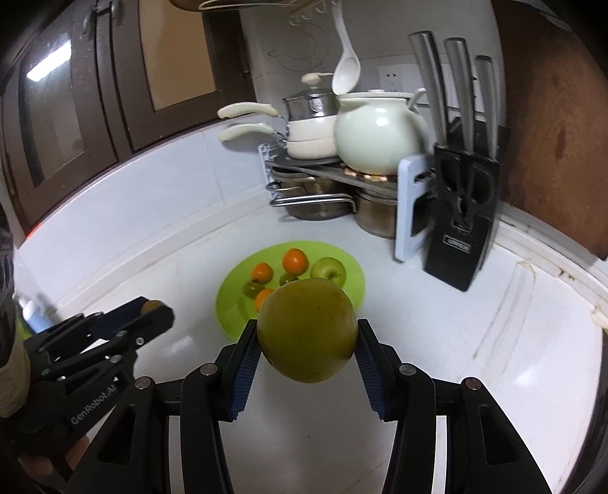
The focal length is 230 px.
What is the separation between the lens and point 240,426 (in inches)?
7.86

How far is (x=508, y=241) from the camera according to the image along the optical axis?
32.9 cm

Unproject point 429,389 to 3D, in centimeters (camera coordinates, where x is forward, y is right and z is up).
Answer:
(6.0, 3.9, -4.1)

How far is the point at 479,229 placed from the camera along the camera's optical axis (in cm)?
23.9

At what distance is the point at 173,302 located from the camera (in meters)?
0.37

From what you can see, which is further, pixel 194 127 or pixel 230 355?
pixel 194 127

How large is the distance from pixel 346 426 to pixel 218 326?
0.737ft

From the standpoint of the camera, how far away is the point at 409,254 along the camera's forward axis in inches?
13.81

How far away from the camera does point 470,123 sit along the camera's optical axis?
161 mm

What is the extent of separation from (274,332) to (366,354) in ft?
0.13

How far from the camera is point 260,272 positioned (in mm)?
356

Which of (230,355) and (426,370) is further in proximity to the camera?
(426,370)

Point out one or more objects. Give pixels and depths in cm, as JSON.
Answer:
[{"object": "large yellow-green fruit", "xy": [307, 330], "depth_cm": 9.2}, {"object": "white counter", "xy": [456, 323], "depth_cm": 25.6}]

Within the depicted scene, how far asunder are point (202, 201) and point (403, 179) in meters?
0.46

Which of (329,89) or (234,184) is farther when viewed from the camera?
(234,184)

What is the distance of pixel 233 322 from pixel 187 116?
1.685 ft

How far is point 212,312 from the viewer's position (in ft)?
1.12

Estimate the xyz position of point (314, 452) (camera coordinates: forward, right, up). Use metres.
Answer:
(0.171, 0.007, -0.186)
